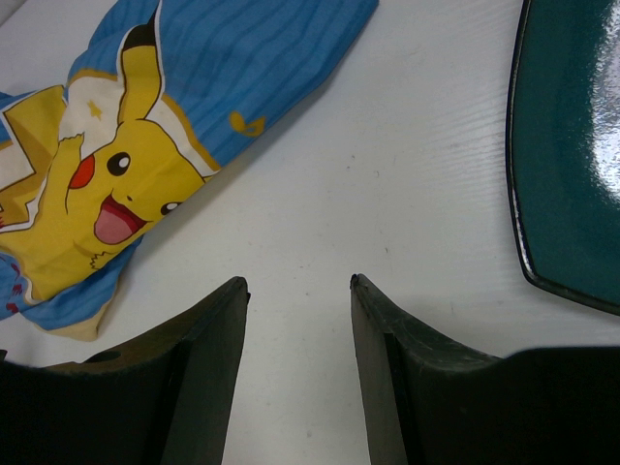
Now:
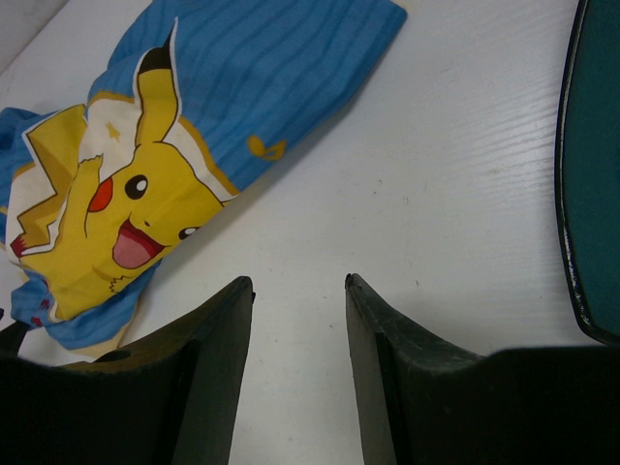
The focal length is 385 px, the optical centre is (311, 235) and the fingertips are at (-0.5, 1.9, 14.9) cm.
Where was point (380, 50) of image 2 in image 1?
[354, 34]
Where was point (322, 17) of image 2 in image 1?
[300, 1]
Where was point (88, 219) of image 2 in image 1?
[69, 196]
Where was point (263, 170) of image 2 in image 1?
[243, 146]
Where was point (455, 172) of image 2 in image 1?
[421, 147]
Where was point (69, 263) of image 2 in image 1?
[48, 239]
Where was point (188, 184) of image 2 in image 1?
[171, 159]
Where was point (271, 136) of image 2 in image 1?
[252, 112]
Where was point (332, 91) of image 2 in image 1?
[310, 70]
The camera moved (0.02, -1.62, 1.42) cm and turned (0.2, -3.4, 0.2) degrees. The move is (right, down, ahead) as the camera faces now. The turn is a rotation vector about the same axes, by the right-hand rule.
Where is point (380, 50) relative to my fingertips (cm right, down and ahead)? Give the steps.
Same point in image 1: (354, 34)
Lens distortion: small
Without the rotation = (354, 34) rotated by (-0.2, 3.4, -0.2) degrees = (377, 34)
Disparity in y = 34 - 50 = -16 px
Pixels from centre = 34 - 235 = -201 px
Depth = (focal length * move down - pixels from centre * move ahead) / disparity = (385 * (-1.62) - (-201) * 1.42) / (-16) = (-623.7 - (-285.42)) / (-16) = -338.28 / (-16) = 21.1 cm
Right of the camera = (x - centre x) * depth / focal length = (380 - 311) * 21.1 / 385 = 3.8 cm
Down from the camera = (y - centre y) * depth / focal length = (50 - 235) * 21.1 / 385 = -10.1 cm
From the fingertips = (right, down, depth) - fingertips = (3.8, -10.1, 21.1) - (-0.5, 1.9, 14.9) = (4.3, -12.0, 6.2) cm
Would the fingertips close on that exact spot? no
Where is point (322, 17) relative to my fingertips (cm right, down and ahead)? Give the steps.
Same point in image 1: (300, 1)
Lens distortion: small, but the parallax is too slight for a reliable depth
Depth by eye ~ 21.1 cm
Right of the camera ~ 0.6 cm
Down from the camera ~ -12.1 cm
From the fingertips = (right, down, depth) - fingertips = (0.6, -12.1, 21.1) - (-0.5, 1.9, 14.9) = (1.1, -14.0, 6.2) cm
Would the fingertips close on that exact spot? no
